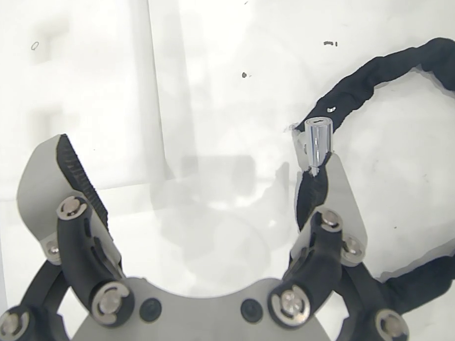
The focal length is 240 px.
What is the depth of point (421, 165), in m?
0.187
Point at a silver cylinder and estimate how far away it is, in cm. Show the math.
Pixel: (318, 129)
Endpoints: (305, 145), (331, 144)
Size in pixels = √((331 − 305)² + (145 − 144)²) = 26 px
Real size ≈ 1.8 cm
Distance from the camera = focal length × real size ÷ size in pixels = 240 × 1.8 ÷ 26 = 16.6 cm
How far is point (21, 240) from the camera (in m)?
0.251
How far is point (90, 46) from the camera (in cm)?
22.6
